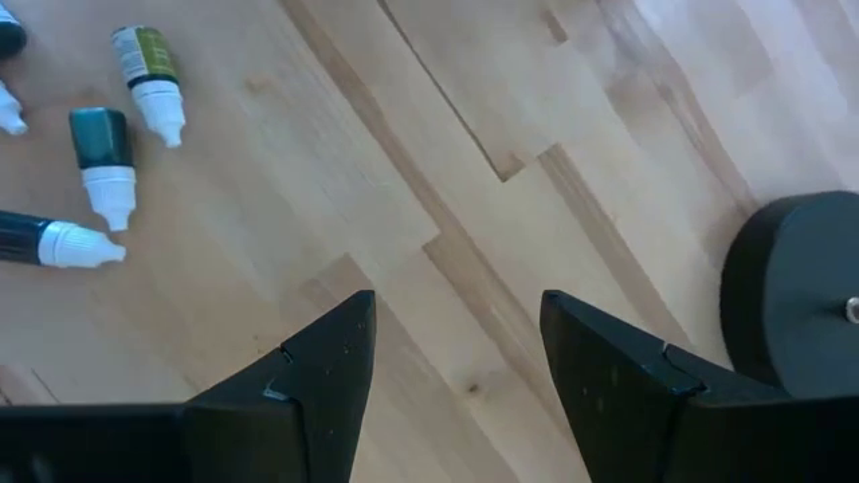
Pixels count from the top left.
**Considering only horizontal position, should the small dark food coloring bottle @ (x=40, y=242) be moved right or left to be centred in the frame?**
right

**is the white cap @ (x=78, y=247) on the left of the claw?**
yes

